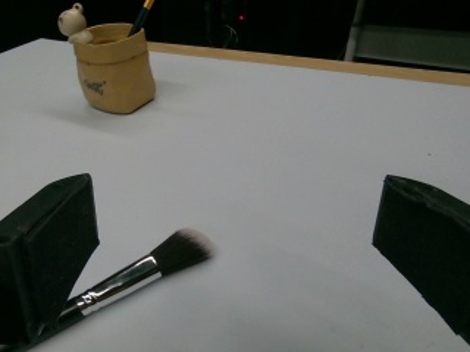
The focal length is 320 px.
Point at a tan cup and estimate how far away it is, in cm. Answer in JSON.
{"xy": [115, 74], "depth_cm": 31.9}
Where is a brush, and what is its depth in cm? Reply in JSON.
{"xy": [138, 24], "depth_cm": 32.6}
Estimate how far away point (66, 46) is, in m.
0.57
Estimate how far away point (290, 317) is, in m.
0.16
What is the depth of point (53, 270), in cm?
7.1
